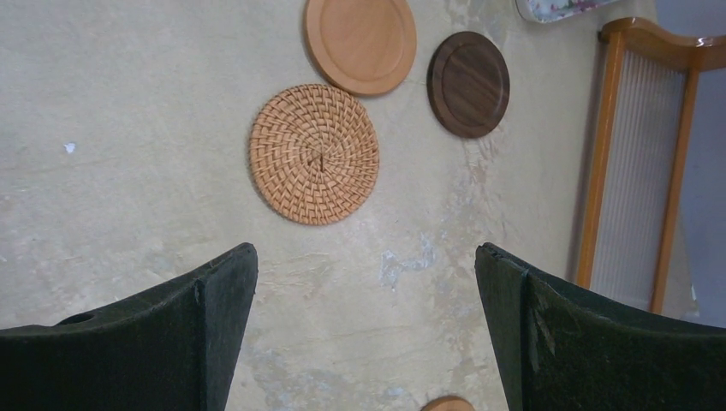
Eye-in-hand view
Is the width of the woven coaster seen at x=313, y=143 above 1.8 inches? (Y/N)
Y
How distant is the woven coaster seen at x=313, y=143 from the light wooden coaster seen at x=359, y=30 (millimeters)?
89 millimeters
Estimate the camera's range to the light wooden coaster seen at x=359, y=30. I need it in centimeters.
26.8 centimeters
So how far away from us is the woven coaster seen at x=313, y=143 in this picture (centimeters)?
26.3 centimeters
